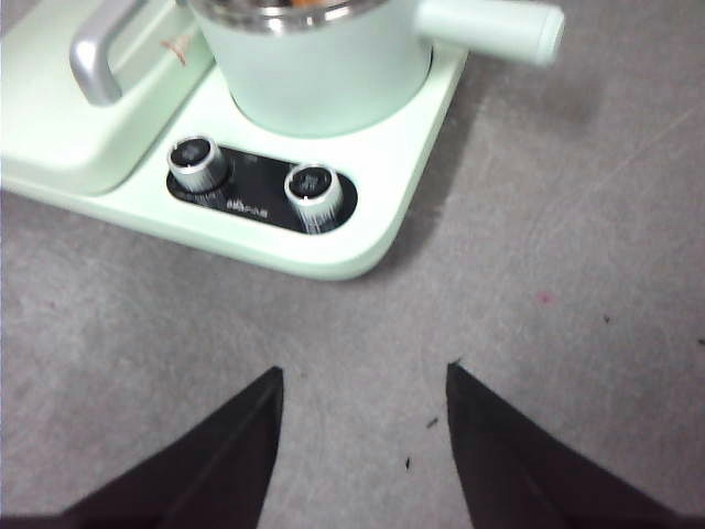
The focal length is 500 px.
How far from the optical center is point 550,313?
1.033ft

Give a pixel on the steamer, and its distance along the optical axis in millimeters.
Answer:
[314, 73], 293 millimeters

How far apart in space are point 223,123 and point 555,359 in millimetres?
275

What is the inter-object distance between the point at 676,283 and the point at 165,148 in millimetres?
351

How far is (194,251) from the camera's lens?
374 mm

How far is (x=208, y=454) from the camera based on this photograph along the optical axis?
0.267 feet

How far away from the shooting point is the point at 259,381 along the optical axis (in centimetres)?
11.1

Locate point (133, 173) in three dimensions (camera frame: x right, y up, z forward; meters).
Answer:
(-0.156, 0.061, 0.343)

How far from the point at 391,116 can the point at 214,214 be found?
13.6 cm

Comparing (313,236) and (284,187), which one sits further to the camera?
(284,187)

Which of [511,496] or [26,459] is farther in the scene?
[26,459]

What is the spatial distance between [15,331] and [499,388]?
33.7cm

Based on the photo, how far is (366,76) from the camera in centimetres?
30.4

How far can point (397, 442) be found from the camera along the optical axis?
288 millimetres

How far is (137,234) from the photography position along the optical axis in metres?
0.390

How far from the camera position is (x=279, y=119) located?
333mm

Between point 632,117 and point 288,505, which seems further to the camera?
point 632,117

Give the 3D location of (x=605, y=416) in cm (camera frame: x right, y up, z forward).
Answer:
(13.7, -8.6, 28.1)
